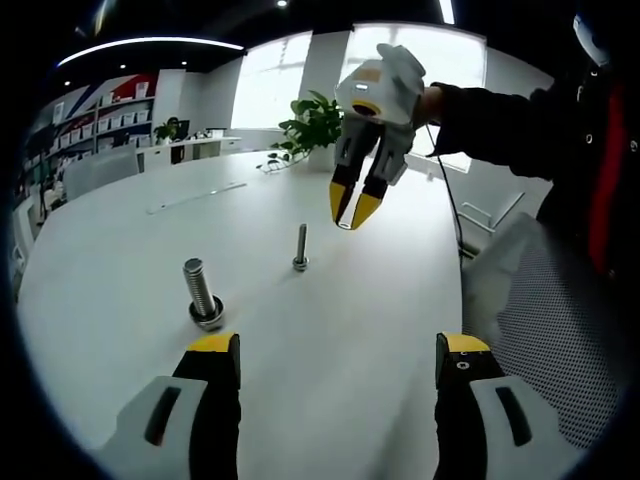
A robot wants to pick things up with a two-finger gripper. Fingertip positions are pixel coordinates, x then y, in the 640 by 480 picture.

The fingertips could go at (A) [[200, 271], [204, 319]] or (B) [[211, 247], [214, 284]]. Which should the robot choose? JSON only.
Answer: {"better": "A", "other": "finger_hits_object"}

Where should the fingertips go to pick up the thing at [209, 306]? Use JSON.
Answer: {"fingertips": [[180, 301], [222, 289]]}

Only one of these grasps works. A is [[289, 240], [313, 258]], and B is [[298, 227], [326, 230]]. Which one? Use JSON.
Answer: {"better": "A", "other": "misses"}

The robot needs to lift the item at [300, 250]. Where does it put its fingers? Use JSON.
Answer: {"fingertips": [[291, 256], [309, 242]]}

